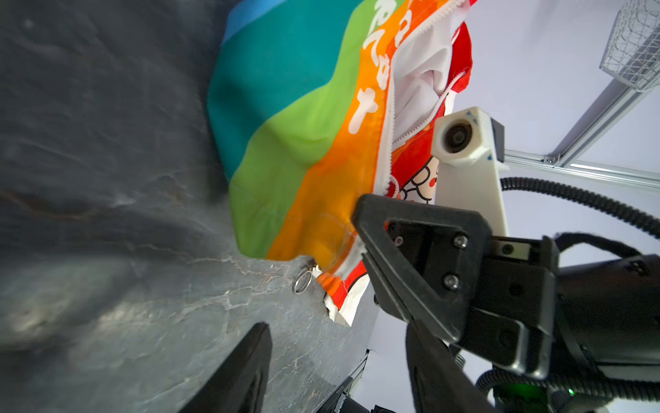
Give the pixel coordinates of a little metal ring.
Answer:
(303, 281)

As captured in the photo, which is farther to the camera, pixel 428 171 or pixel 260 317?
pixel 428 171

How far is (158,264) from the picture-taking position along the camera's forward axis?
8.8 centimetres

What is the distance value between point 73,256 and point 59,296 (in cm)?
1.1

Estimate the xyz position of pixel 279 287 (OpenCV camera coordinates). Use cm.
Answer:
(-4.0, 5.7, 16.9)

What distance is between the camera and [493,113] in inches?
26.89

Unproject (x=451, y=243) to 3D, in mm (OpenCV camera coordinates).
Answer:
(66, 21, 130)

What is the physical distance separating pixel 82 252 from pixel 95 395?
5.1cm

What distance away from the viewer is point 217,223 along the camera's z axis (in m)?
0.107

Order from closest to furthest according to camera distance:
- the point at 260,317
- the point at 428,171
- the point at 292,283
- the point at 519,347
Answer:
the point at 519,347, the point at 260,317, the point at 292,283, the point at 428,171

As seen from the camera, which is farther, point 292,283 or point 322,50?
point 292,283

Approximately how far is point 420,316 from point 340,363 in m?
0.365

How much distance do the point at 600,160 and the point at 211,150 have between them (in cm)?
101.4

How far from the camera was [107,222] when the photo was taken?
2.81 inches

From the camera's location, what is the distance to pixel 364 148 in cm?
10.5

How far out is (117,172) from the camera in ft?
0.232

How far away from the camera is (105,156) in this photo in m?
0.067

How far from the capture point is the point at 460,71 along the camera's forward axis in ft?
0.941
